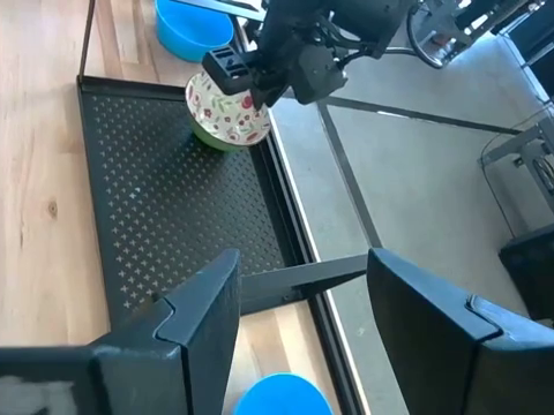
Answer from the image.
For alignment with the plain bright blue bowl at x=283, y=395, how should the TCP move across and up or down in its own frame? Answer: left by 5 mm and down by 261 mm
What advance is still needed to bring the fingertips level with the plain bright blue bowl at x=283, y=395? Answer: 194 mm
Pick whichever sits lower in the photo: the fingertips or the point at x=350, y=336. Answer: the point at x=350, y=336
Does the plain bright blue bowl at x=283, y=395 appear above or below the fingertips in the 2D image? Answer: below
